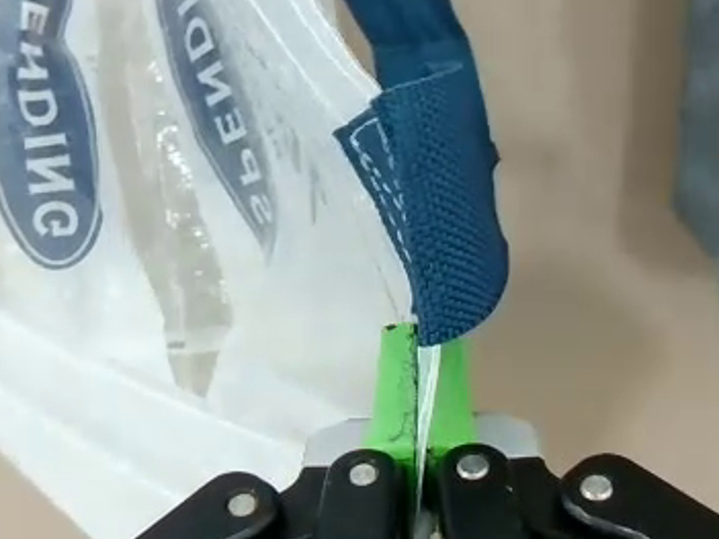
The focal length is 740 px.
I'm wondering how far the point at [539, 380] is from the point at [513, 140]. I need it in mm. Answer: About 116mm.
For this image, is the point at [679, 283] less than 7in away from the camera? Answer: No.
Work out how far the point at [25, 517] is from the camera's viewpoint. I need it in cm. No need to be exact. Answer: About 42cm.
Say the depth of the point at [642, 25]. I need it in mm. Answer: About 330mm.
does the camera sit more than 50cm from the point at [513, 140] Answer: No.
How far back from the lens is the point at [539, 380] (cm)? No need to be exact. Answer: About 35cm.
